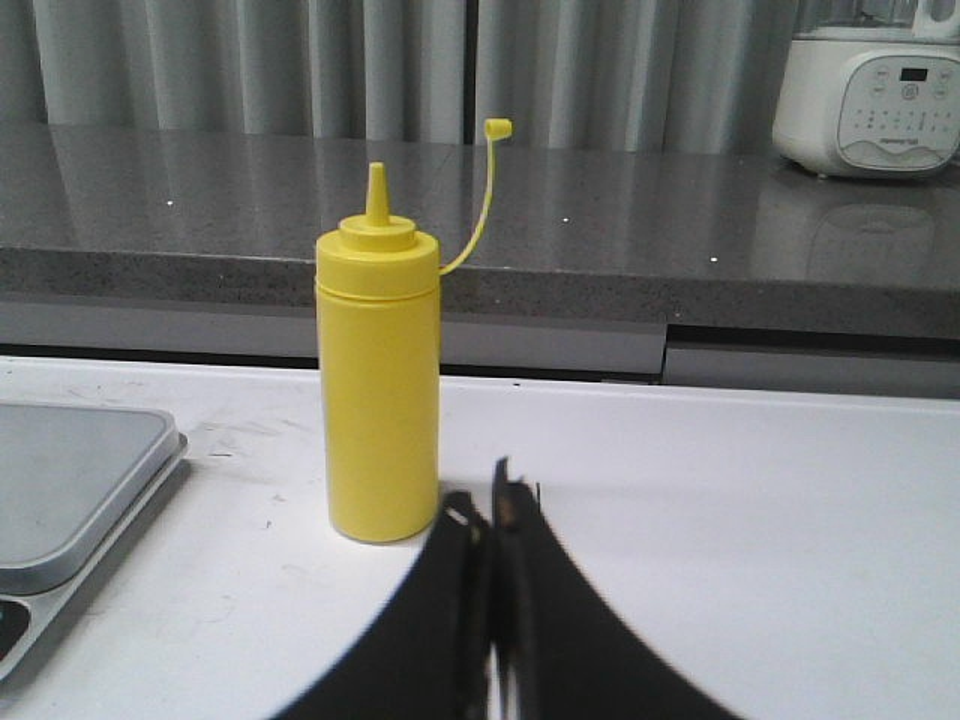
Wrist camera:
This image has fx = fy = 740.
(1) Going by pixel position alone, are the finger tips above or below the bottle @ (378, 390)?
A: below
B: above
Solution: A
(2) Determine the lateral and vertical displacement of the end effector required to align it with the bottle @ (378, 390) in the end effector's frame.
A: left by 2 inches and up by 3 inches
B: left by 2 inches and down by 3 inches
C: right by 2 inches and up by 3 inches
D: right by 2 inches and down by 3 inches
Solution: B
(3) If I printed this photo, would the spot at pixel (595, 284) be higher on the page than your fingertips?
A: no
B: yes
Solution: B
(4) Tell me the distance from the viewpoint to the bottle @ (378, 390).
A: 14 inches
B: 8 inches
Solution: A
